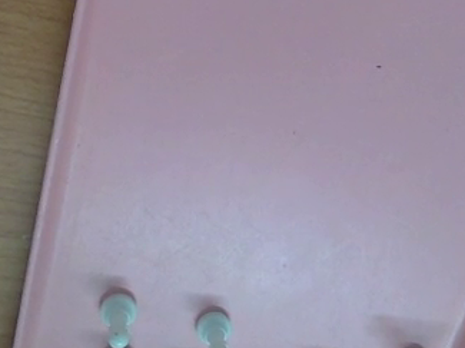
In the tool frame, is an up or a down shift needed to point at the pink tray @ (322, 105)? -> down
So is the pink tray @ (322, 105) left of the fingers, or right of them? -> right
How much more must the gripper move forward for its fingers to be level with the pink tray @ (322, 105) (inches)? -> 5.6 inches
